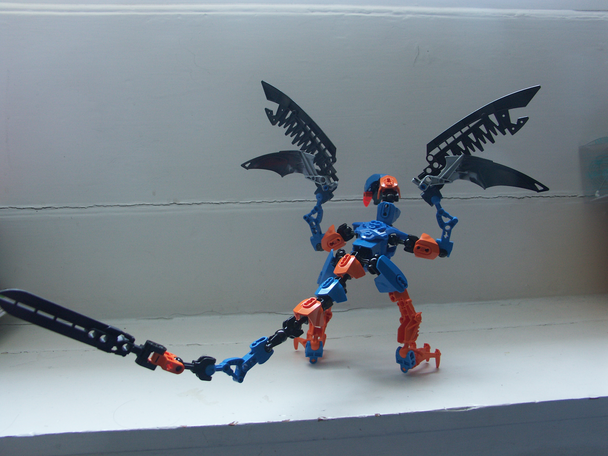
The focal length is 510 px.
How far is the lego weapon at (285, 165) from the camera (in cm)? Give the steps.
Opposite edges: (262, 81), (321, 250)
Real size ≈ 18.1 cm
Apparent size = √((321 - 262)² + (250 - 81)²) = 179 px
Depth = focal length · real size / apparent size = 510 · 18.1 / 179 = 51.6 cm
